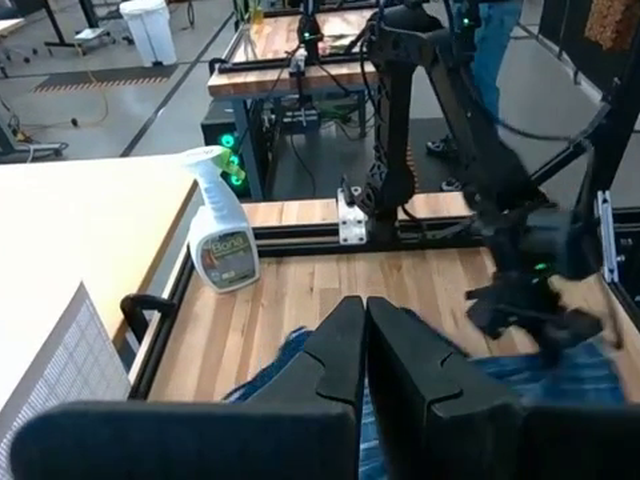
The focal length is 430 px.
Tell me which of point (220, 98) and point (130, 255) sits nearer to the lens. -> point (130, 255)
Determine the distance from point (10, 154) to point (220, 98). -> 2.49 m
Please report the distance between the lens and point (10, 154). -> 3.28 m
please estimate depth for point (260, 59) -> 1.83 m
Is point (606, 384) nearer the camera than point (351, 118) is? -> yes
Judging from the image, how far is point (606, 384) from point (130, 255)? -> 0.84 m
Next, the distance between point (260, 59) and point (180, 307). -> 1.39 m
